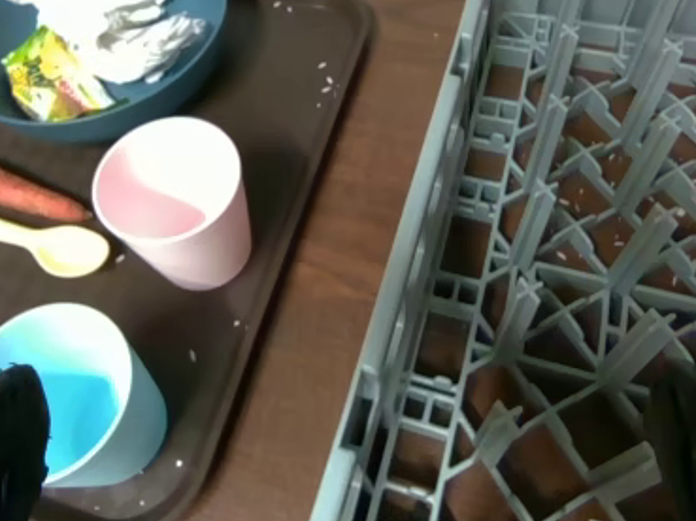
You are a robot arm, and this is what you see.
Q1. In image coordinates, must the green-yellow wrapper at pixel x=59, y=91 move up or down to reach the pink cup at pixel x=172, y=206?
A1. down

Q2. The pink cup at pixel x=172, y=206 is fixed in place; which horizontal direction should the green-yellow wrapper at pixel x=59, y=91 be shifted to reach it?
A2. right

Q3. if the fingers only open to 0.2 metres, is the pink cup at pixel x=172, y=206 narrow enough for them?
A3. yes

